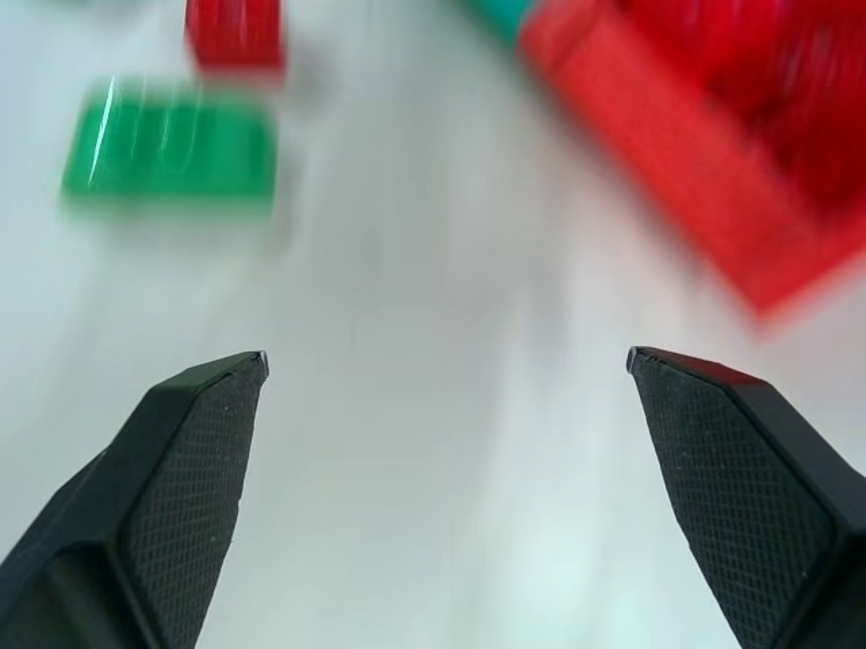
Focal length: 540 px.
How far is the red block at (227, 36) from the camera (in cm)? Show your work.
True span ≈ 3.1 cm
Edges: (187, 36), (282, 36)
Span in pixels = 282 − 187 = 95 px
Depth = focal length × true span ÷ span in pixels = 540 × 3.1 ÷ 95 = 17.6 cm
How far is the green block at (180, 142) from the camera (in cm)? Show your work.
True span ≈ 6.1 cm
Edges: (75, 139), (276, 146)
Span in pixels = √((276 − 75)² + (146 − 139)²) = 201 px
Depth = focal length × true span ÷ span in pixels = 540 × 6.1 ÷ 201 = 16.4 cm
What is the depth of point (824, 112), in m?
0.17
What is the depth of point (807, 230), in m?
0.15
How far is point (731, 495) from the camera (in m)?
0.07
